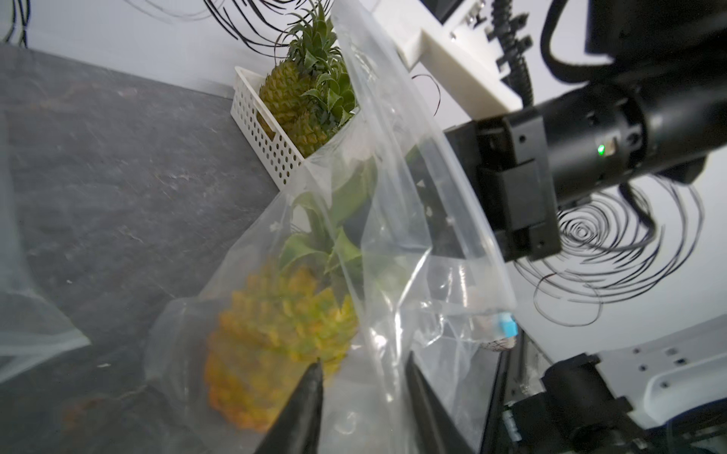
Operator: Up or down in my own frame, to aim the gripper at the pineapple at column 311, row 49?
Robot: up
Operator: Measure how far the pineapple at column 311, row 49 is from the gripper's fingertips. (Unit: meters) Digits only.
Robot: 0.448
